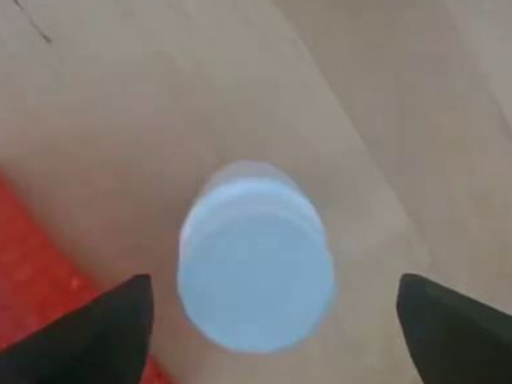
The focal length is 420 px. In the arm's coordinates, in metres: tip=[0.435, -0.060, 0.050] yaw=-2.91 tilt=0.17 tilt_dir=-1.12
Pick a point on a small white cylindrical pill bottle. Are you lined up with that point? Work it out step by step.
Small white cylindrical pill bottle: at (253, 256)
Where the gripper would land: (275, 296)
Offset right in the image ≈ -0.006 m
Offset up in the image ≈ 0.014 m
Image right, in the arm's axes = (cos(yaw), sin(yaw)) = (cos(-2.91), sin(-2.91)) = (-0.973, -0.230)
Image up, in the arm's axes = (-sin(yaw), cos(yaw)) = (0.230, -0.973)
Move = offset right × image right + offset up × image up = -0.006 × (-0.973, -0.230) + 0.014 × (0.230, -0.973) = (0.009, -0.012) m
Goal = tip + move = (0.435, -0.060) + (0.009, -0.012) = (0.444, -0.072) m
Length of the move = √(0.009² + (-0.012)²) = 0.015 m
Lined up (within 0.02 m)? 0.015 < 0.02, so yes
